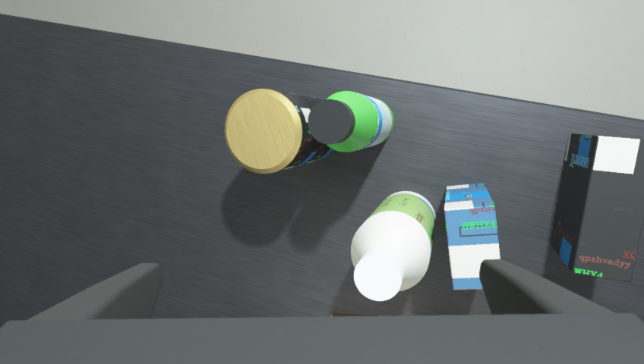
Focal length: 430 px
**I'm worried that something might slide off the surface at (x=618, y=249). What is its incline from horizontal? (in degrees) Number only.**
0

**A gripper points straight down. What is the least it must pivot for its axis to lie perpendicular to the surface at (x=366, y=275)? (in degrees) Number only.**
0

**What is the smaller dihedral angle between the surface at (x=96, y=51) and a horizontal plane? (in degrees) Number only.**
0

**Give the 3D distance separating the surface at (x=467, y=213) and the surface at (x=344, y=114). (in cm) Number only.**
11.0

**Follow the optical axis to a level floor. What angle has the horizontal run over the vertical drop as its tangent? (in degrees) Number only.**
19

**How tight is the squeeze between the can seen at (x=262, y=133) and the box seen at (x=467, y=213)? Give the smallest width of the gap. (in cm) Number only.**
11.6

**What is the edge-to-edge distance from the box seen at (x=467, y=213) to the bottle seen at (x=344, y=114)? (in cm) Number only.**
7.4

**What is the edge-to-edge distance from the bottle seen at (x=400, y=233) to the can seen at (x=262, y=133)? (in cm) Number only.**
7.2

